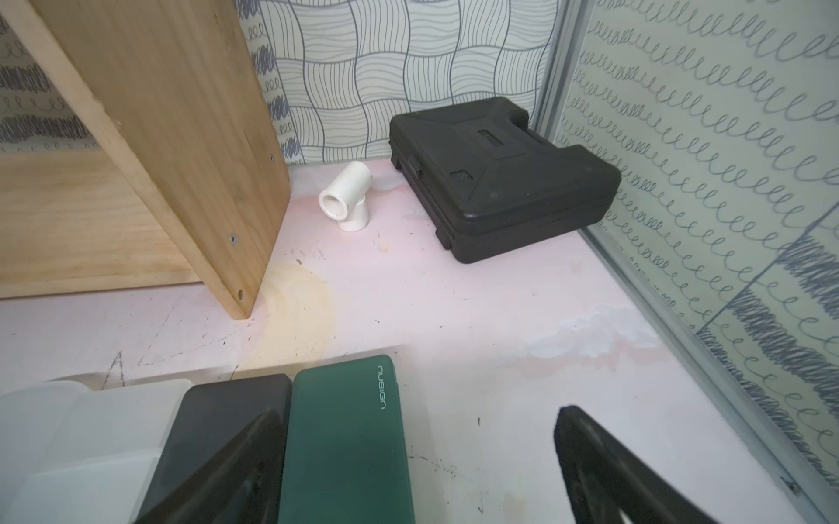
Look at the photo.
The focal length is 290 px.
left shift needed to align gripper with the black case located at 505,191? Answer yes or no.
No.
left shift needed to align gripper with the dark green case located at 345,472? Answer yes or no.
Yes.
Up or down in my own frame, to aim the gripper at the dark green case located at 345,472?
down
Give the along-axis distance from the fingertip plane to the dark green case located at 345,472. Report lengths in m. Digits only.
0.035
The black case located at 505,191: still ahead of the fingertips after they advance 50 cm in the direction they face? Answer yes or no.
No.
